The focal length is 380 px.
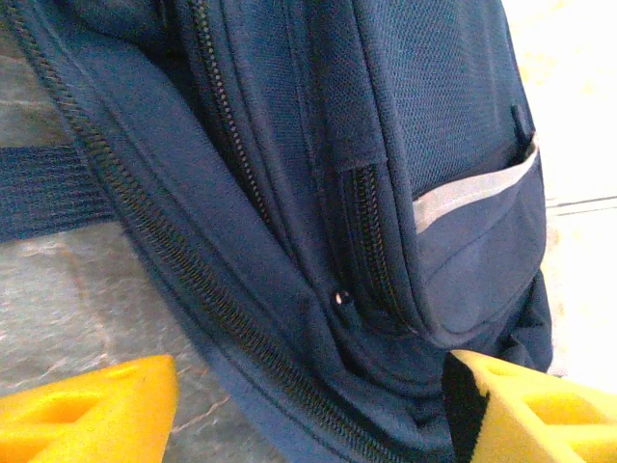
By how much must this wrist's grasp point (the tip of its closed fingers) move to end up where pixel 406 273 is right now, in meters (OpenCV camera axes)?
(0.027, -0.023, 0.012)

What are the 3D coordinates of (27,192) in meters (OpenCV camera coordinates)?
(-0.076, -0.011, 0.103)

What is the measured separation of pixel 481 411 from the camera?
0.072 meters

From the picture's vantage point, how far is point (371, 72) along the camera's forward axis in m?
0.091

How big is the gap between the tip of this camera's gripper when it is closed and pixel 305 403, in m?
0.022

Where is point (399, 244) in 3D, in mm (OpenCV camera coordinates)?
(26, 3, 102)

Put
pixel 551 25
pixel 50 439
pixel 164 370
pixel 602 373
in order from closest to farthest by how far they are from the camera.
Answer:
pixel 50 439 → pixel 164 370 → pixel 551 25 → pixel 602 373

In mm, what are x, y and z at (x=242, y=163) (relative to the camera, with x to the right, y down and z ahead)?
(-16, -18, 97)

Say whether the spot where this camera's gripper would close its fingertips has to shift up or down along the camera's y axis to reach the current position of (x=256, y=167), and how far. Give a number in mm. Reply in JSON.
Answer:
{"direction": "up", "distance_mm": 51}

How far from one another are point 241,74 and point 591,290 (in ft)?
2.568

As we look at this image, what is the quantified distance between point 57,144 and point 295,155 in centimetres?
7.1

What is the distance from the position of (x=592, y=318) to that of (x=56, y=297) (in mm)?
787

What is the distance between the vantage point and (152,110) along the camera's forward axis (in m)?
0.092

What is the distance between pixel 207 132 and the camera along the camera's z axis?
0.325ft

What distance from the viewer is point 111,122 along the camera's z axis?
0.089 metres

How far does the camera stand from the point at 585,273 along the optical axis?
675 mm

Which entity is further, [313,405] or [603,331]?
[603,331]

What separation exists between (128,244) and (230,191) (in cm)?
4.9

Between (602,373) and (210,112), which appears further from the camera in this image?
(602,373)

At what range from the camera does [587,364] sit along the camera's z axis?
619mm

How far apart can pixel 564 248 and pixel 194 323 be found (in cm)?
80.6

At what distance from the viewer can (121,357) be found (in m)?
0.117

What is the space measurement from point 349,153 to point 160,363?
0.224 feet

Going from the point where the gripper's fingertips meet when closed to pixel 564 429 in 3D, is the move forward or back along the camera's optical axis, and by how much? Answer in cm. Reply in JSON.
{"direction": "back", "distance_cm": 3.6}

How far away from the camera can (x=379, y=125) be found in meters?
0.093

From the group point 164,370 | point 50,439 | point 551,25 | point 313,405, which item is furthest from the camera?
point 551,25

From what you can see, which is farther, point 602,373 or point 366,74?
point 602,373
